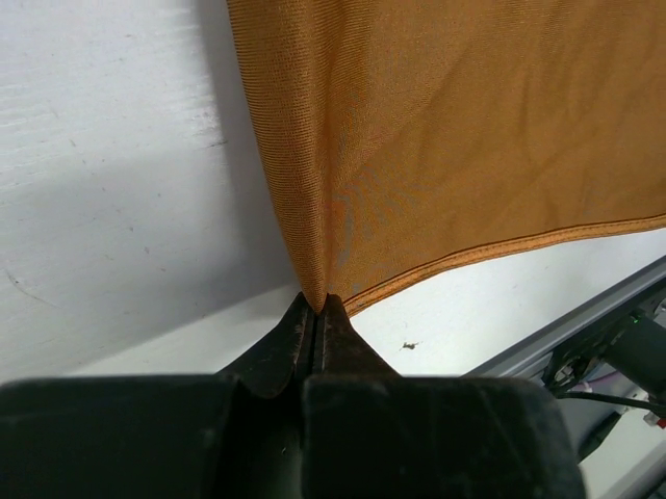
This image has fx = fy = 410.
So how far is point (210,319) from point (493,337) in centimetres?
21.3 cm
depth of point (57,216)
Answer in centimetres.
10.2 cm
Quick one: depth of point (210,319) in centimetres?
14.7 cm
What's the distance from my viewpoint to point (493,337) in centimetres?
28.7 cm
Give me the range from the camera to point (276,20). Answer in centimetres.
9.5 cm
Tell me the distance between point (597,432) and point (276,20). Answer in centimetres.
90.2 cm
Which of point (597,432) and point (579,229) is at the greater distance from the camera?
point (597,432)
